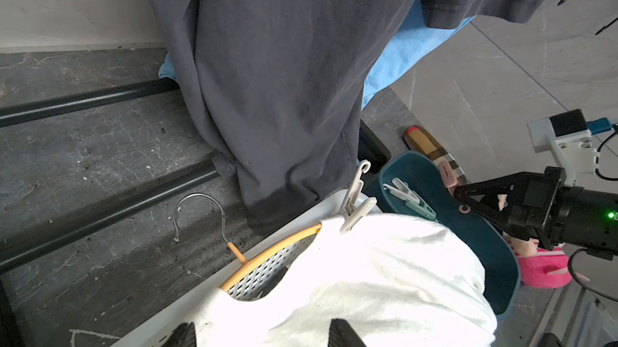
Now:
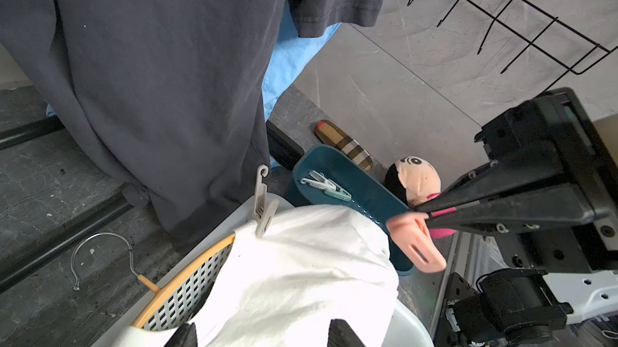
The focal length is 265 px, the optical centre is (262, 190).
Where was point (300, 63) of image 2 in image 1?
[413, 58]
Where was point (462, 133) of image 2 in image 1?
[596, 168]
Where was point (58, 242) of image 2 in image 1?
[155, 193]
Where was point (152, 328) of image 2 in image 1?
[232, 295]
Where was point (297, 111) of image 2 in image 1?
[386, 111]
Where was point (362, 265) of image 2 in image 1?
[454, 294]
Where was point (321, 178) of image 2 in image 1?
[404, 188]
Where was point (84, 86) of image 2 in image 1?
[205, 52]
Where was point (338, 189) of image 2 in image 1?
[422, 203]
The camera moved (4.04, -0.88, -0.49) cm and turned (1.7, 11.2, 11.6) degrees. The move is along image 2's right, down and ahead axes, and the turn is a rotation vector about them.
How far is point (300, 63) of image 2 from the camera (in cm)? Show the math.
Same point in image 1: (413, 58)
Lens distortion: small, but non-square pixels can throw off triangulation
Depth ~ 41.3 cm
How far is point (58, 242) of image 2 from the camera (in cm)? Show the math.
Same point in image 1: (155, 193)
Lens distortion: small
Without the rotation = (155, 193) rotated by (-1.7, -11.2, -11.6) degrees = (93, 231)
Shift in x = 93 - 58 = 35 px
Pixels from centre = 93 - 262 = -169 px
Depth = (focal length * move right - pixels from centre * move ahead) / shift = (265 * 4.04 - (-169) * (-0.49)) / 35 = (1070.6 - 82.81) / 35 = 987.79 / 35 = 28.2 cm
